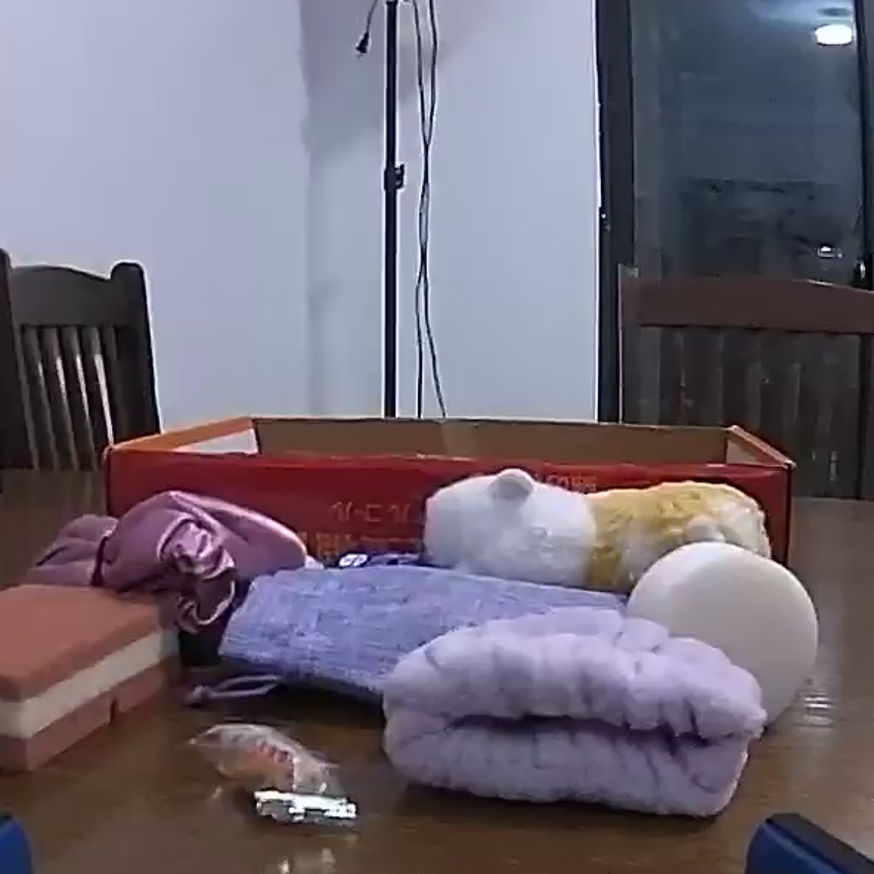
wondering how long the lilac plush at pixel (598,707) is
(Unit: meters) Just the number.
0.101
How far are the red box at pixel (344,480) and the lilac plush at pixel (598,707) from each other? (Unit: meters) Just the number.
0.247
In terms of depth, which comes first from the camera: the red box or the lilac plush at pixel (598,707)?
lilac plush
